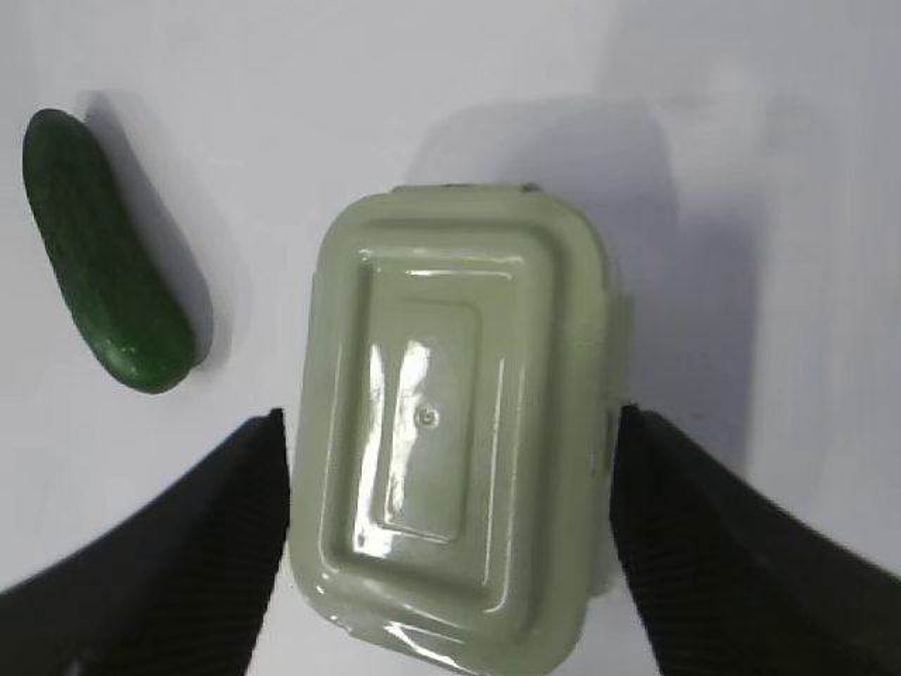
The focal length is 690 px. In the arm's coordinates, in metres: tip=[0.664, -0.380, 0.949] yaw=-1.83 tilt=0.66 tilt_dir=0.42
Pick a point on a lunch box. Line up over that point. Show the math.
Lunch box: pixel (448, 438)
Going straight down, the gripper lands at: (556, 424)
Error right in the image ~ -0.032 m
Error up in the image ~ -0.005 m
Image right, in the arm's axes = (cos(yaw), sin(yaw)) = (cos(-1.83), sin(-1.83)) = (-0.256, -0.967)
Image up, in the arm's axes = (-sin(yaw), cos(yaw)) = (0.967, -0.256)
Move = error right * image right + error up * image up = -0.032 * (-0.256, -0.967) + (-0.005) * (0.967, -0.256) = (0.003, 0.032) m
Target = tip + move = (0.664, -0.380) + (0.003, 0.032) = (0.667, -0.348) m
Length of the move = sqrt(0.003**2 + 0.032**2) = 0.032 m
Lined up already (within 0.02 m)? 0.032 >= 0.02, so no
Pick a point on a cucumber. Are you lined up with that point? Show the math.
Cucumber: pixel (106, 275)
Going straight down, the gripper lands at: (556, 424)
Error right in the image ~ -0.214 m
Error up in the image ~ 0.056 m
Image right, in the arm's axes = (cos(yaw), sin(yaw)) = (cos(-1.83), sin(-1.83)) = (-0.256, -0.967)
Image up, in the arm's axes = (-sin(yaw), cos(yaw)) = (0.967, -0.256)
Move = error right * image right + error up * image up = -0.214 * (-0.256, -0.967) + 0.056 * (0.967, -0.256) = (0.109, 0.193) m
Target = tip + move = (0.664, -0.380) + (0.109, 0.193) = (0.773, -0.187) m
Length of the move = sqrt(0.109**2 + 0.193**2) = 0.222 m
Lined up (within 0.02 m)? 0.222 >= 0.02, so no
